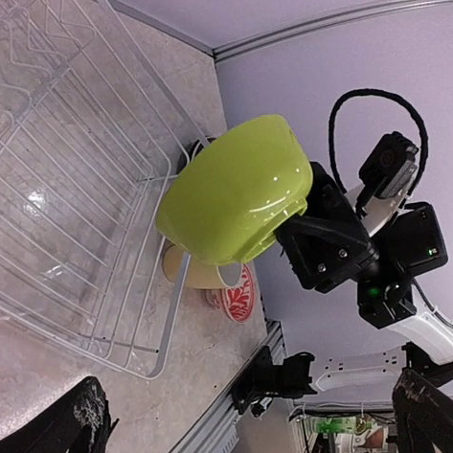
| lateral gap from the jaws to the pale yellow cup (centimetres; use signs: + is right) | -6 |
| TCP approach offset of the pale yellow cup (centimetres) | 33 |
